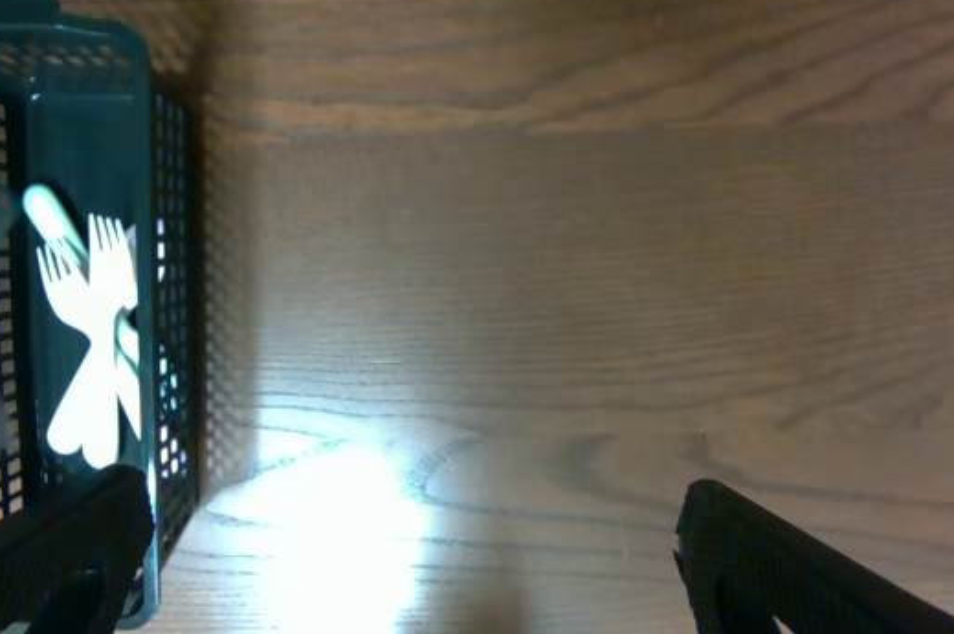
| fingertips to the basket @ (24, 101) | 0.37 meters |
